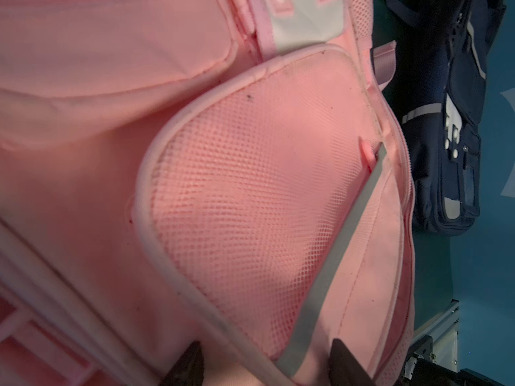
How far should the hand move laterally to line up with the backpack seen at (182, 196)? Reply in plain English.
Around 2.9 cm left.
Ignoring left-right and up-down, how far ahead of the fingers along the gripper's axis is the backpack seen at (182, 196)? Reply in plain English.
Around 0.6 cm to go.
